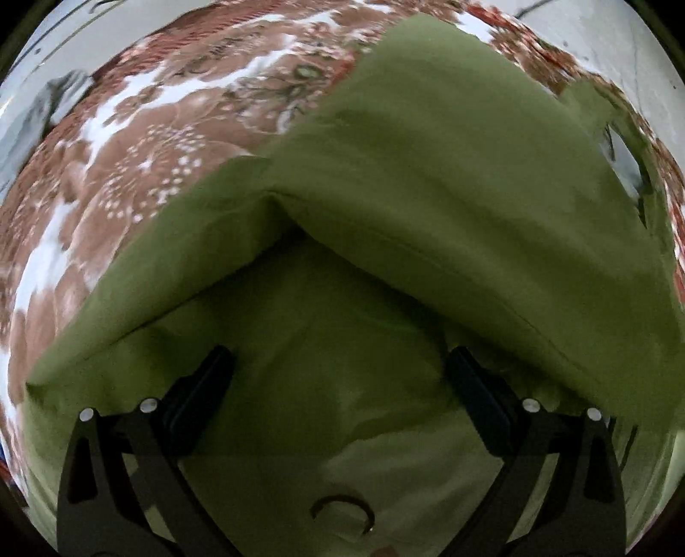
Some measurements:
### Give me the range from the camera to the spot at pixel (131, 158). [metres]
0.147 metres

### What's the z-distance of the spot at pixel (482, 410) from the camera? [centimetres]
7.3 centimetres

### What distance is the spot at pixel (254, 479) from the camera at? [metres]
0.081 metres

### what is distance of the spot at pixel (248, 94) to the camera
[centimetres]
17.6 centimetres

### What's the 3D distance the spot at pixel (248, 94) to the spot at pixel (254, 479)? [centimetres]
26.1 centimetres

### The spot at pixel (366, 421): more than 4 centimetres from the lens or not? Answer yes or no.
yes

